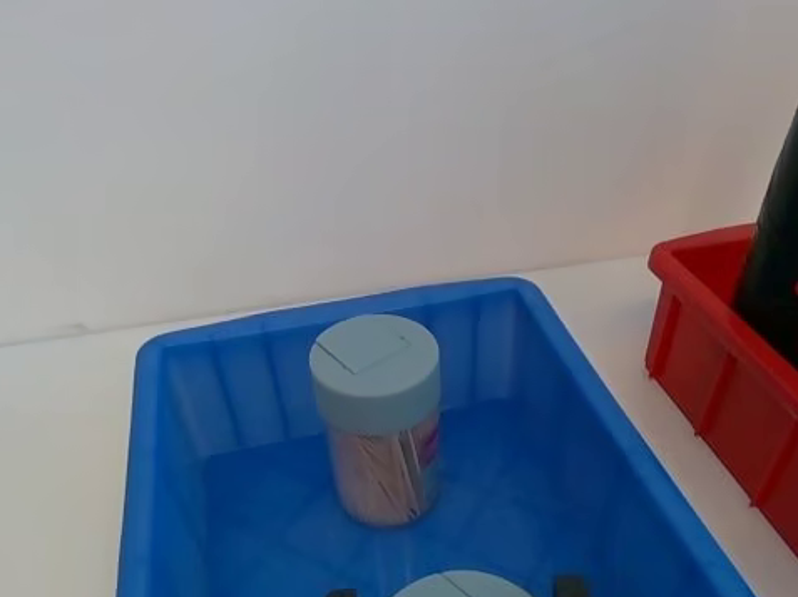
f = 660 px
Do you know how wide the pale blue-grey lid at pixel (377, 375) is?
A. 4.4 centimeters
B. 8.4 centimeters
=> A.
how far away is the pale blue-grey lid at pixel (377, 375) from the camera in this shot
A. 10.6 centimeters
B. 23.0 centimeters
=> B.
